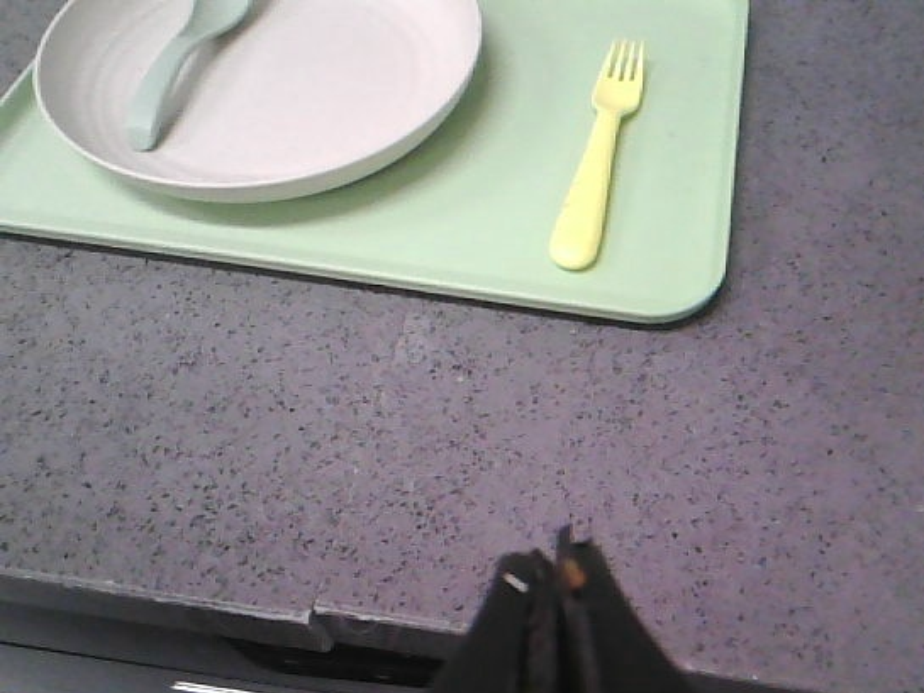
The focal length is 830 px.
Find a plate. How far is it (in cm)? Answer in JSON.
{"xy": [322, 92], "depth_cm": 45.1}
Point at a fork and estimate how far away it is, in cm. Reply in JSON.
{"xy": [619, 85], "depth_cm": 45.0}
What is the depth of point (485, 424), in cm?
34.1
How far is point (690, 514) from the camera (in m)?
0.32
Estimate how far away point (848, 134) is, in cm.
43.3
